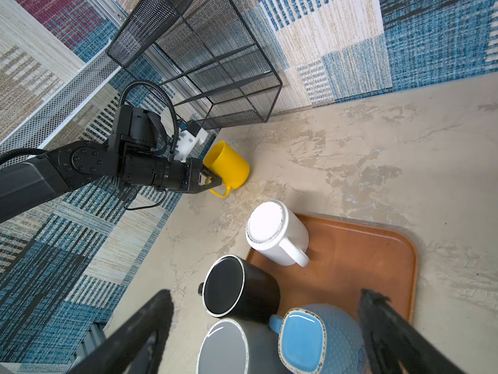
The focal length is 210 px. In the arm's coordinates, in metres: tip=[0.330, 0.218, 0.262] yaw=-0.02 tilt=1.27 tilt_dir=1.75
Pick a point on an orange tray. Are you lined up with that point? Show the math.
Orange tray: at (359, 256)
Where the gripper would land if it went straight down: (375, 356)
Error right in the image ≈ 0.017 m (as if seen from straight overhead; perspective puts the point's pixel left of the landing spot)
Error up in the image ≈ 0.108 m
Image right, in the arm's axes = (cos(yaw), sin(yaw)) = (cos(-0.02), sin(-0.02)) = (1.000, -0.020)
Image up, in the arm's axes = (-sin(yaw), cos(yaw)) = (0.020, 1.000)
Move = error right × image right + error up × image up = 0.017 × (1.000, -0.020) + 0.108 × (0.020, 1.000) = (0.019, 0.108) m
Target = tip + move = (0.330, 0.218) + (0.019, 0.108) = (0.349, 0.326) m
Distance to move = √(0.019² + 0.108²) = 0.110 m
Lined up (within 0.02 m)? 0.110 ≥ 0.02, so no
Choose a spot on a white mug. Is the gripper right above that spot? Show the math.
White mug: at (276, 231)
Where the gripper would land if it went straight down: (375, 356)
Error right in the image ≈ -0.077 m
Error up in the image ≈ 0.138 m
Image right, in the arm's axes = (cos(yaw), sin(yaw)) = (cos(-0.02), sin(-0.02)) = (1.000, -0.020)
Image up, in the arm's axes = (-sin(yaw), cos(yaw)) = (0.020, 1.000)
Move = error right × image right + error up × image up = -0.077 × (1.000, -0.020) + 0.138 × (0.020, 1.000) = (-0.074, 0.140) m
Target = tip + move = (0.330, 0.218) + (-0.074, 0.140) = (0.256, 0.358) m
Distance to move = √((-0.074)² + 0.140²) = 0.158 m
Lined up (within 0.02 m)? 0.158 ≥ 0.02, so no
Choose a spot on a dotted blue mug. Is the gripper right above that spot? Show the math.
Dotted blue mug: at (320, 342)
Where the gripper would land if it went straight down: (375, 356)
Error right in the image ≈ -0.027 m
Error up in the image ≈ 0.003 m
Image right, in the arm's axes = (cos(yaw), sin(yaw)) = (cos(-0.02), sin(-0.02)) = (1.000, -0.020)
Image up, in the arm's axes = (-sin(yaw), cos(yaw)) = (0.020, 1.000)
Move = error right × image right + error up × image up = -0.027 × (1.000, -0.020) + 0.003 × (0.020, 1.000) = (-0.027, 0.004) m
Target = tip + move = (0.330, 0.218) + (-0.027, 0.004) = (0.303, 0.222) m
Distance to move = √((-0.027)² + 0.004²) = 0.027 m
Lined up (within 0.02 m)? 0.027 ≥ 0.02, so no
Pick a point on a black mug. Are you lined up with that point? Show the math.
Black mug: at (239, 291)
Where the gripper would land if it went straight down: (375, 356)
Error right in the image ≈ -0.131 m
Error up in the image ≈ 0.065 m
Image right, in the arm's axes = (cos(yaw), sin(yaw)) = (cos(-0.02), sin(-0.02)) = (1.000, -0.020)
Image up, in the arm's axes = (-sin(yaw), cos(yaw)) = (0.020, 1.000)
Move = error right × image right + error up × image up = -0.131 × (1.000, -0.020) + 0.065 × (0.020, 1.000) = (-0.130, 0.068) m
Target = tip + move = (0.330, 0.218) + (-0.130, 0.068) = (0.200, 0.286) m
Distance to move = √((-0.130)² + 0.068²) = 0.147 m
Lined up (within 0.02 m)? 0.147 ≥ 0.02, so no
